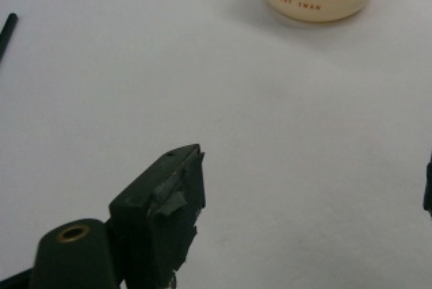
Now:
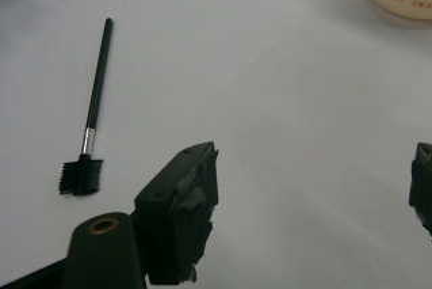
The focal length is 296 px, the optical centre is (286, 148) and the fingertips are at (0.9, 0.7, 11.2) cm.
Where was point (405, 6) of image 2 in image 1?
[295, 8]
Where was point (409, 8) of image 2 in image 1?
[301, 11]
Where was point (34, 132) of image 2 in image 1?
out of view
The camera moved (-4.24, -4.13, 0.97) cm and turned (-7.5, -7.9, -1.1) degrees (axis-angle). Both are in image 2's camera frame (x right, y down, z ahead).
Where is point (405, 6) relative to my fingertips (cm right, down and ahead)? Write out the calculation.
In image 1: (295, 8)
Lens distortion: small
Corrected for the turn = (295, 8) rotated by (7.5, 7.9, 1.1) degrees = (342, -45)
Parallax in x = 342 - 405 = -63 px
Pixels from centre = 342 - 286 = 56 px
Depth = (focal length * move right - pixels from centre * move ahead) / parallax = (296 * (-4.24) - 56 * 0.97) / (-63) = (-1255.04 - 54.32) / (-63) = -1309.36 / (-63) = 20.8 cm
Right of the camera: about 8.5 cm
Down from the camera: about -10.1 cm
From the fingertips = (right, down, depth) - fingertips = (8.5, -10.1, 20.8) - (0.9, 0.7, 11.2) = (7.6, -10.8, 9.6) cm
Between the fingers? no
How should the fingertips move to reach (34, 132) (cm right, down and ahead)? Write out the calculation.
In image 1: out of view, so can't triangulate
Depth by eye: about 22.3 cm
Right of the camera: about -19.2 cm
Down from the camera: about -1.3 cm
From the fingertips = (right, down, depth) - fingertips = (-19.2, -1.3, 22.3) - (0.9, 0.7, 11.2) = (-20.1, -2.0, 11.1) cm
Between the fingers? no
